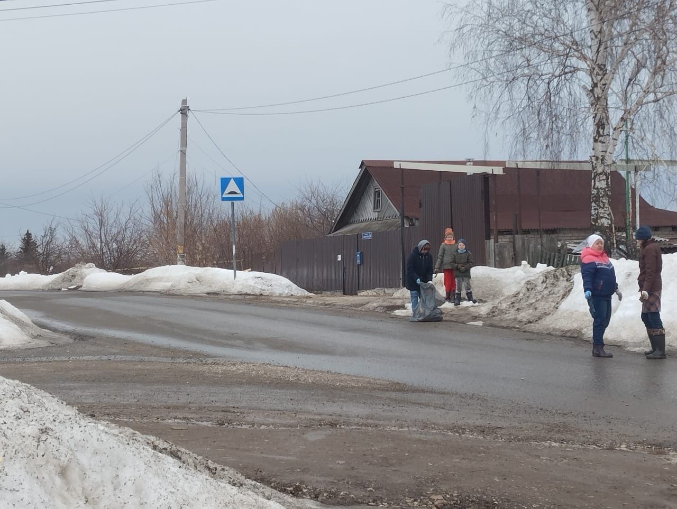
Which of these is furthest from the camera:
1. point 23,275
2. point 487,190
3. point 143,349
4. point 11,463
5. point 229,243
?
point 229,243

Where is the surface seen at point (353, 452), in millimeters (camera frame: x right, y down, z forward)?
(109, 1436, 5613)

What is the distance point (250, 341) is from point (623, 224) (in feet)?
57.2

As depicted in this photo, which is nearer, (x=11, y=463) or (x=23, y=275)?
(x=11, y=463)

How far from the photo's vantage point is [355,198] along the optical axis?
37.7 meters

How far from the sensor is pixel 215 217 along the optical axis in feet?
153

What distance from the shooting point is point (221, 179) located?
22766mm

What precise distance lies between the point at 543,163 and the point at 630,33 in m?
4.01

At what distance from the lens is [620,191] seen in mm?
28406

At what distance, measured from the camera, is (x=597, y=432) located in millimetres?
6699

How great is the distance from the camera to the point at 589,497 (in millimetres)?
4797

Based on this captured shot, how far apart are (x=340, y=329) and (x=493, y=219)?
8.10m

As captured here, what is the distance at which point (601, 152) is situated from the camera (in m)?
19.2

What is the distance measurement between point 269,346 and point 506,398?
5019mm

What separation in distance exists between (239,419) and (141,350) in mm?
5342

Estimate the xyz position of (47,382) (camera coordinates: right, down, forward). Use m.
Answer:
(-3.24, 1.43, 8.62)

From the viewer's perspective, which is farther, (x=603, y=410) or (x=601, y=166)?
(x=601, y=166)

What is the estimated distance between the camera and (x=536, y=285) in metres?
16.0

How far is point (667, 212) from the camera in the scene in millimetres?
31766

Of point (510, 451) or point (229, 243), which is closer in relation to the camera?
point (510, 451)

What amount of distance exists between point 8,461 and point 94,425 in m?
0.72

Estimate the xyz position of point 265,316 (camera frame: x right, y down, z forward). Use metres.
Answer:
(-1.56, 1.34, 16.61)

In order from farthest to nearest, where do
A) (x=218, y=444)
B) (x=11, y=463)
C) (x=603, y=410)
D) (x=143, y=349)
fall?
(x=143, y=349), (x=603, y=410), (x=218, y=444), (x=11, y=463)
